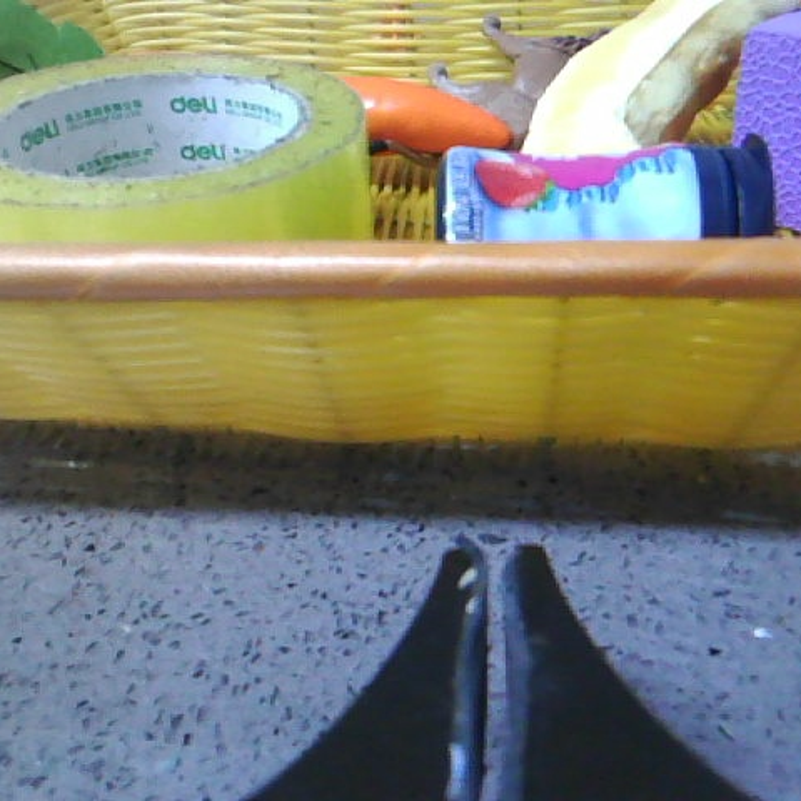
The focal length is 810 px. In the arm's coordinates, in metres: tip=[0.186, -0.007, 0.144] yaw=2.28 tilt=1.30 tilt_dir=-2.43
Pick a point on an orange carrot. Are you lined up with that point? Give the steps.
Orange carrot: at (428, 114)
Going straight down, the gripper lands at: (496, 751)
Gap right in the picture ≈ -0.017 m
Gap up in the picture ≈ 0.218 m
Picture right, in the arm's axes = (cos(yaw), sin(yaw)) = (cos(2.28), sin(2.28)) = (-0.651, 0.759)
Picture up, in the arm's axes = (-sin(yaw), cos(yaw)) = (-0.759, -0.651)
Move = gap right × picture right + gap up × picture up = -0.017 × (-0.651, 0.759) + 0.218 × (-0.759, -0.651) = (-0.154, -0.155) m
Target = tip + move = (0.186, -0.007) + (-0.154, -0.155) = (0.032, -0.162) m
Length of the move = √((-0.154)² + (-0.155)²) = 0.218 m
Lined up (within 0.02 m)? 0.218 ≥ 0.02, so no
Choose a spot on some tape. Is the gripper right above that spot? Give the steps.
Tape: at (156, 147)
Going straight down, the gripper lands at: (496, 751)
Gap right in the picture ≈ -0.101 m
Gap up in the picture ≈ 0.180 m
Picture right, in the arm's axes = (cos(yaw), sin(yaw)) = (cos(2.28), sin(2.28)) = (-0.651, 0.759)
Picture up, in the arm's axes = (-sin(yaw), cos(yaw)) = (-0.759, -0.651)
Move = gap right × picture right + gap up × picture up = -0.101 × (-0.651, 0.759) + 0.180 × (-0.759, -0.651) = (-0.071, -0.194) m
Target = tip + move = (0.186, -0.007) + (-0.071, -0.194) = (0.115, -0.201) m
Length of the move = √((-0.071)² + (-0.194)²) = 0.207 m
Lined up (within 0.02 m)? 0.207 ≥ 0.02, so no
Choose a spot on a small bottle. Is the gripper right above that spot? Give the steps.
Small bottle: at (604, 192)
Going straight down, the gripper lands at: (496, 751)
Gap right in the picture ≈ 0.031 m
Gap up in the picture ≈ 0.109 m
Picture right, in the arm's axes = (cos(yaw), sin(yaw)) = (cos(2.28), sin(2.28)) = (-0.651, 0.759)
Picture up, in the arm's axes = (-sin(yaw), cos(yaw)) = (-0.759, -0.651)
Move = gap right × picture right + gap up × picture up = 0.031 × (-0.651, 0.759) + 0.109 × (-0.759, -0.651) = (-0.103, -0.047) m
Target = tip + move = (0.186, -0.007) + (-0.103, -0.047) = (0.083, -0.054) m
Length of the move = √((-0.103)² + (-0.047)²) = 0.113 m
Lined up (within 0.02 m)? 0.113 ≥ 0.02, so no
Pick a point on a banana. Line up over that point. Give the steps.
Banana: at (646, 65)
Going straight down, the gripper lands at: (496, 751)
Gap right in the picture ≈ 0.058 m
Gap up in the picture ≈ 0.206 m
Picture right, in the arm's axes = (cos(yaw), sin(yaw)) = (cos(2.28), sin(2.28)) = (-0.651, 0.759)
Picture up, in the arm's axes = (-sin(yaw), cos(yaw)) = (-0.759, -0.651)
Move = gap right × picture right + gap up × picture up = 0.058 × (-0.651, 0.759) + 0.206 × (-0.759, -0.651) = (-0.194, -0.090) m
Target = tip + move = (0.186, -0.007) + (-0.194, -0.090) = (-0.008, -0.097) m
Length of the move = √((-0.194)² + (-0.090)²) = 0.214 m
Lined up already (within 0.02 m)? 0.214 ≥ 0.02, so no
